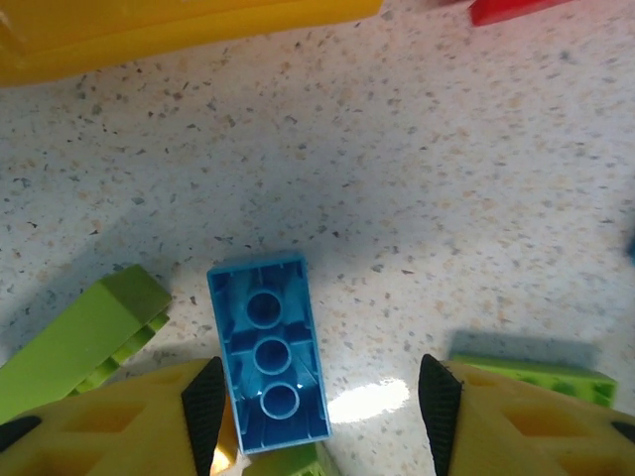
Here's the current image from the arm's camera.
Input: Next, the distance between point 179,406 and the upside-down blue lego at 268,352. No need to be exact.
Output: 7 cm.
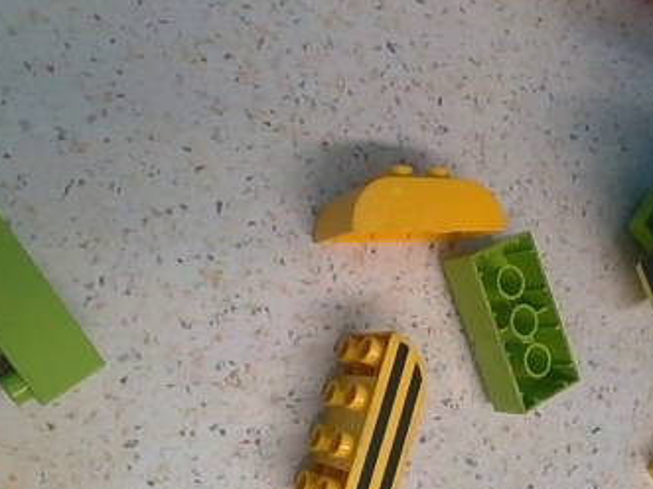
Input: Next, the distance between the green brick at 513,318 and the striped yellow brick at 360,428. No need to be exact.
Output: 9 cm.
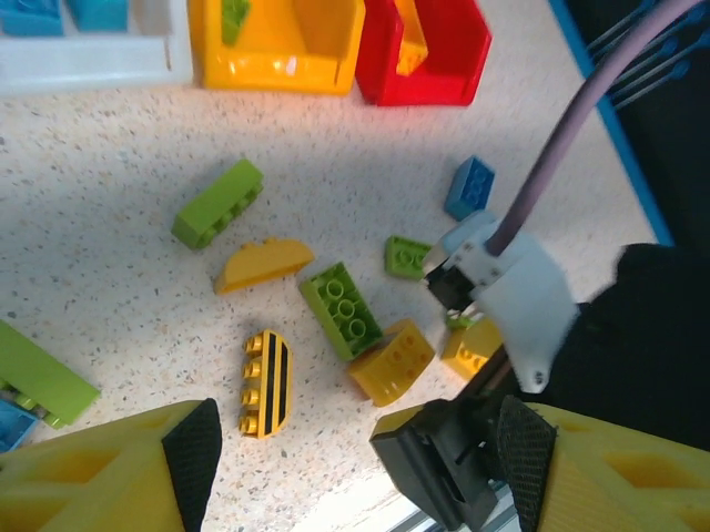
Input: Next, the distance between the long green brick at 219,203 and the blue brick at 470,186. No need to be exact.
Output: 25 cm.
